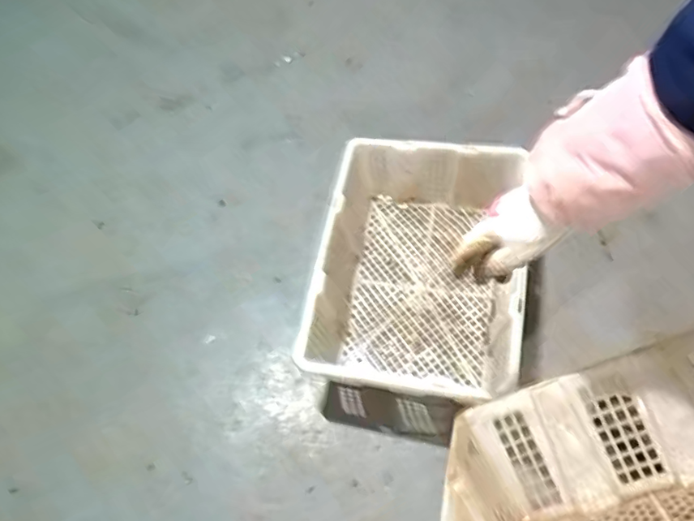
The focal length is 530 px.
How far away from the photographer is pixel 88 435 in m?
1.02

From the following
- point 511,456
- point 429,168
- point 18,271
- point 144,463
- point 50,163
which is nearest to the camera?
point 511,456

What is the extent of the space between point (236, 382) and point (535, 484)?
59.9 centimetres

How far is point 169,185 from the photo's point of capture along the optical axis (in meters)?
1.30

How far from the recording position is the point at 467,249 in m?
0.58

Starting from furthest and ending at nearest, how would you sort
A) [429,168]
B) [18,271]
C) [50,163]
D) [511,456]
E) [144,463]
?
1. [50,163]
2. [18,271]
3. [429,168]
4. [144,463]
5. [511,456]

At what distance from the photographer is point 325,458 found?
0.97 metres

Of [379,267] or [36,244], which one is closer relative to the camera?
[379,267]

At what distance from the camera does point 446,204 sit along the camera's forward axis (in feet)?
3.83

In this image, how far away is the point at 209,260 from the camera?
1.20 metres

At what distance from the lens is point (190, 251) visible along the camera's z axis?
1209 millimetres

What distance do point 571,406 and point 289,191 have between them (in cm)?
84.0

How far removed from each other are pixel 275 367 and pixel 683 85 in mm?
857

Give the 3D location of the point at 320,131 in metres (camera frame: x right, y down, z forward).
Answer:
(-0.071, -0.347, 1.437)

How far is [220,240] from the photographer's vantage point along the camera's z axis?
1.23 meters

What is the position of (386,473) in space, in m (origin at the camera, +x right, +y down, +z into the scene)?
(0.070, 0.379, 0.949)

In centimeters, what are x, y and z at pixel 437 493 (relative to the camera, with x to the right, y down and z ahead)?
(15.9, 41.1, 93.8)

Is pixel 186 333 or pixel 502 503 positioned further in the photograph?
pixel 186 333

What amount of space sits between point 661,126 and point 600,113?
0.167 feet

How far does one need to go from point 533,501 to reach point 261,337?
614 mm

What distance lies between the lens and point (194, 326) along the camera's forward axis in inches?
43.82

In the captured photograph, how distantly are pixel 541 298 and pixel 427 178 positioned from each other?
0.34 metres

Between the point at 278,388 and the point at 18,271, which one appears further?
the point at 18,271
